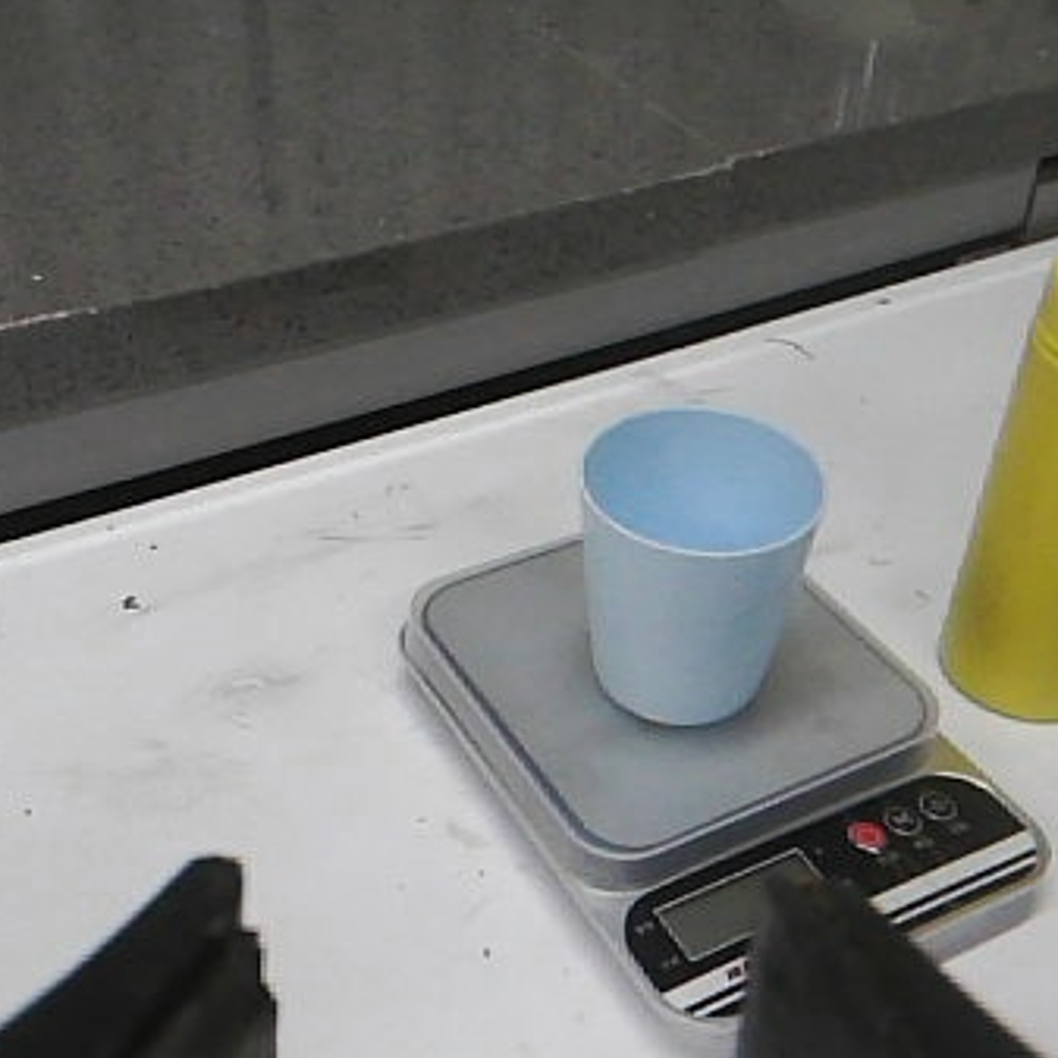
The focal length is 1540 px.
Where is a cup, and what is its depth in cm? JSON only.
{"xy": [704, 500], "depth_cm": 50.7}
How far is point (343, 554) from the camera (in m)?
0.628
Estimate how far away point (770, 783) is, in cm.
48.6
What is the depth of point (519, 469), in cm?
67.7
